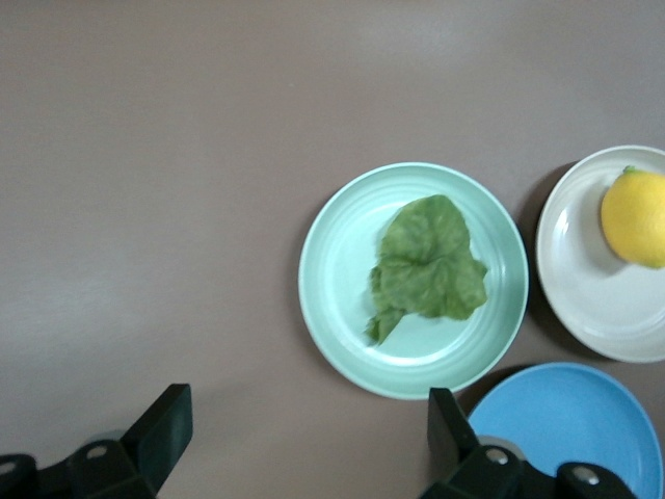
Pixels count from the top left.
**Question:** The lemon is where the pale plate at (426, 352) has to end up. Which way does it move, left or right?
**Answer:** right

**Question:** Assess: is the pale plate at (426, 352) too wide for a finger spread of 10 cm? (yes/no)
**Answer:** yes

**Question:** Horizontal direction for moving the lettuce to the lemon? (left/right)
**Answer:** right

**Question:** Where is the pale plate at (426, 352) vertically in the frame compared to the lemon, up or down?
**Answer:** down

**Question:** Up or down in the image: which way must the pale plate at (426, 352) move to reach the lettuce?
**Answer:** up

